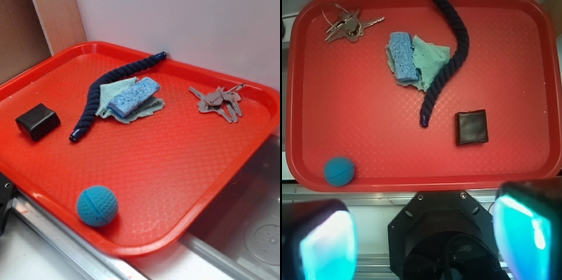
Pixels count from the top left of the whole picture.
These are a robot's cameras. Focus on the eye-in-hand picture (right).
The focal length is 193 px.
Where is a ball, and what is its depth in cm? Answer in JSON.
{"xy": [339, 170], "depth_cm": 24.0}
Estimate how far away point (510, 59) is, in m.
0.29
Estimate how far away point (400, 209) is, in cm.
27.5
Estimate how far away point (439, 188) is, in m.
0.26
